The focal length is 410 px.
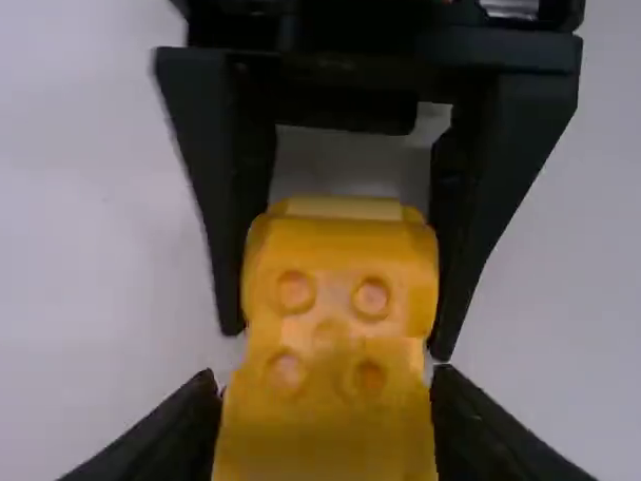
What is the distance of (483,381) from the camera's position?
13.4 cm

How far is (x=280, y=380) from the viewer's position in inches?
3.84

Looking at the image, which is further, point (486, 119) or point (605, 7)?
point (605, 7)

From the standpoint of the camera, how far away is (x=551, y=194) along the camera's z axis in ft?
0.513

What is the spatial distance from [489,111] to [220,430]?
0.316ft

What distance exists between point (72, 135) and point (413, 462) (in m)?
0.178

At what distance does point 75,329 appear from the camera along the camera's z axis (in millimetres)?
146

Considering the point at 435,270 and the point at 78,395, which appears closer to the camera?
the point at 435,270

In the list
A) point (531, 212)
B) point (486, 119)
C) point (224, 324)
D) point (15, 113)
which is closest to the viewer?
point (486, 119)

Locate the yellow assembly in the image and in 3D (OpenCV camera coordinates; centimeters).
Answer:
[331,348], at (0.3, 2.6, 9.9)

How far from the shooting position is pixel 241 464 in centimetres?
9.2

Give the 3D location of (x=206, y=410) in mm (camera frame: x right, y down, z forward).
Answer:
(-23, 35, 84)

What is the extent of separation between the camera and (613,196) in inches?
6.11

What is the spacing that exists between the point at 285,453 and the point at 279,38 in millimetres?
95

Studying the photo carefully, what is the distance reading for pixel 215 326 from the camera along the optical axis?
144 millimetres

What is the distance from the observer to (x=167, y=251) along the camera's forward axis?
155 millimetres

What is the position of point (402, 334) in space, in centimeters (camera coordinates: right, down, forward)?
(2.0, 2.3, 10.1)

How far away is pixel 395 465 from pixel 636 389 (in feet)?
0.313
